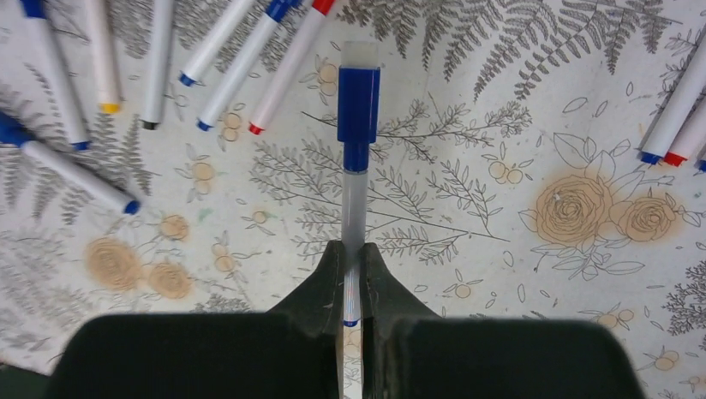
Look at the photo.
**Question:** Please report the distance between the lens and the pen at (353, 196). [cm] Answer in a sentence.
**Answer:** The depth is 13.2 cm.

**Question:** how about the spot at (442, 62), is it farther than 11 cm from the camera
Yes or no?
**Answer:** Yes

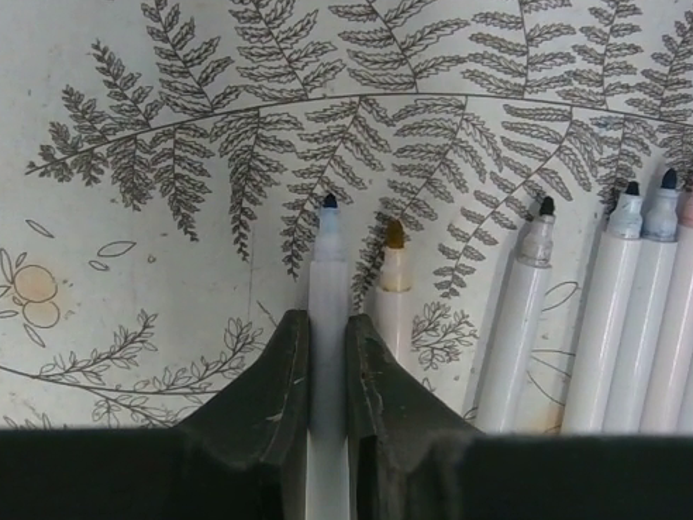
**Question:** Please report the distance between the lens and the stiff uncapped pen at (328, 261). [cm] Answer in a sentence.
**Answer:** The depth is 14.1 cm.

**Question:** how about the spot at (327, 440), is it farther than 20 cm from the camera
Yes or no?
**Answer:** No

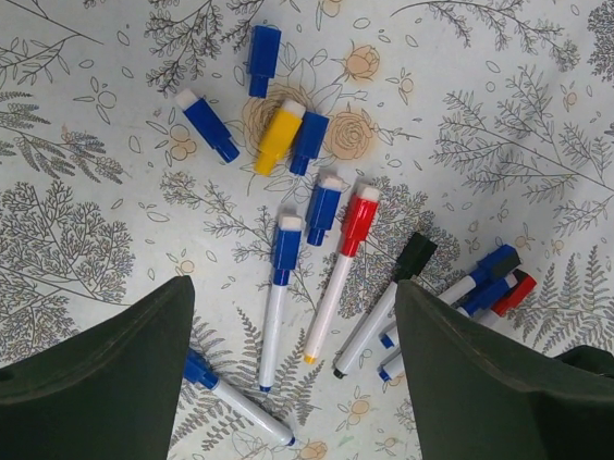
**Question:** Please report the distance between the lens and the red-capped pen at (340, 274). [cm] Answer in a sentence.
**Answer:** The depth is 27.6 cm.

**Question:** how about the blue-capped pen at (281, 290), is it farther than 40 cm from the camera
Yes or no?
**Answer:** No

